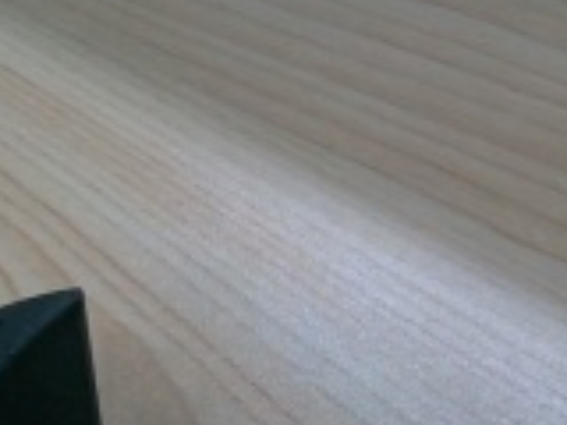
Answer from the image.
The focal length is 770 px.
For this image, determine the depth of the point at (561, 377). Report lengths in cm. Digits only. 12.6
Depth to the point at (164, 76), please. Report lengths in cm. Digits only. 18.7
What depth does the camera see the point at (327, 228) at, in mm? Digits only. 152
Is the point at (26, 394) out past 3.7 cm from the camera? yep
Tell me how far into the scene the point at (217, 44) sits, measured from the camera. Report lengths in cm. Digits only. 19.3
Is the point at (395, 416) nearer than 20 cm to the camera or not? yep
